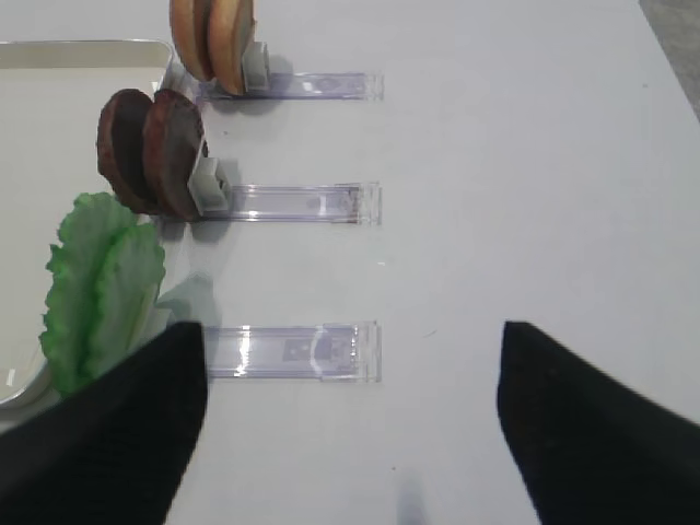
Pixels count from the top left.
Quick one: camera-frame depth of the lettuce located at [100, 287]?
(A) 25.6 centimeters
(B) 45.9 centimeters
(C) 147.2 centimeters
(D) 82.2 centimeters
(A)
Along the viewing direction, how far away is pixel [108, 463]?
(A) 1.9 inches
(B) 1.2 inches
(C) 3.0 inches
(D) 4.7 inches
(C)
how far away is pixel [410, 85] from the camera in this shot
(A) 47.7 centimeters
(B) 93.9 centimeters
(A)
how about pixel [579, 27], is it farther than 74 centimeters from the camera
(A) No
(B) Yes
(A)
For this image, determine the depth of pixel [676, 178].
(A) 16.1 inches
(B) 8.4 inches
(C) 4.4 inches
(A)
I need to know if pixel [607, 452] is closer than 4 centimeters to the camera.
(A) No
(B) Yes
(A)
